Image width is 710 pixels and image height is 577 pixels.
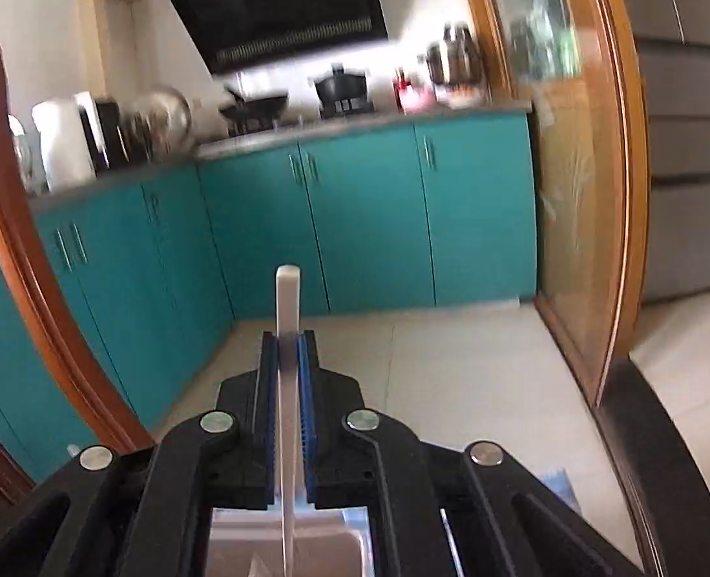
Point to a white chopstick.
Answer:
(287, 393)

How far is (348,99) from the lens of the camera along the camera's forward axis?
1.451 metres

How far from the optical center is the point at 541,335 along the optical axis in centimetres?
129.5

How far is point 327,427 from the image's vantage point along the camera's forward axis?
0.270 feet

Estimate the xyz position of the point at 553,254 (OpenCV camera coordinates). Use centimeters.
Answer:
(69.0, -9.9, 124.6)

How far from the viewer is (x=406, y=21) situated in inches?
58.93

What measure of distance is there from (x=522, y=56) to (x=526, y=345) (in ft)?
3.267

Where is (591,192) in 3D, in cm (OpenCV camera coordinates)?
(61.9, -22.1, 87.3)

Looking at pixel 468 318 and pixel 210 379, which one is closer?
pixel 210 379

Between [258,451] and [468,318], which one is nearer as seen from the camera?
[258,451]

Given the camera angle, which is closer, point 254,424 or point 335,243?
point 254,424

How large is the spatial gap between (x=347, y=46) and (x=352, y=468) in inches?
73.59

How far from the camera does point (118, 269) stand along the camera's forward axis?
94.7cm

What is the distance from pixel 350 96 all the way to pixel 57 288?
4.694ft

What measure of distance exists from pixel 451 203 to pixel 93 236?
3.721ft

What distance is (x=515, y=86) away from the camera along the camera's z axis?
4.326 ft

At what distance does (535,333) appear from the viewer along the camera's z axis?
4.286 ft

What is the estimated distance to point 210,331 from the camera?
1.426 meters
